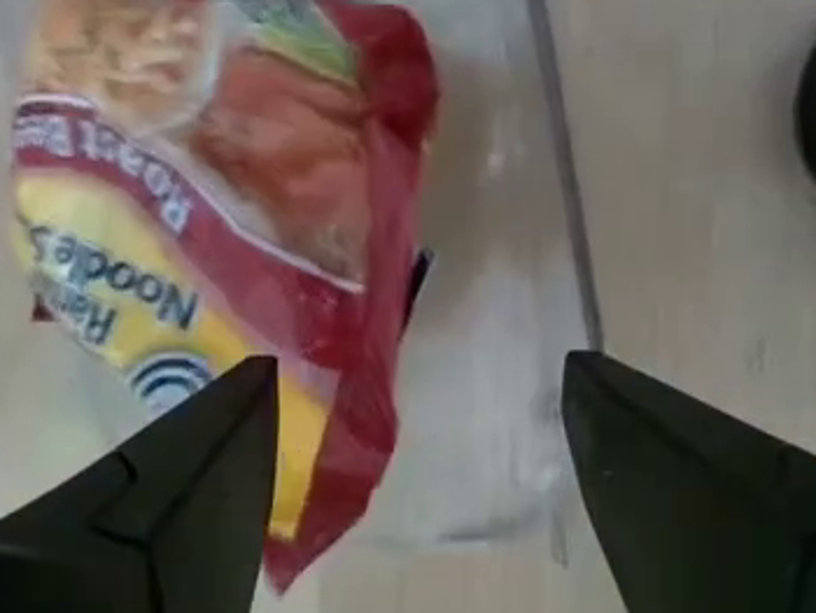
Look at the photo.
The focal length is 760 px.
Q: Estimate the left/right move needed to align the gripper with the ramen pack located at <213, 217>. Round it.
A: left: 3 cm
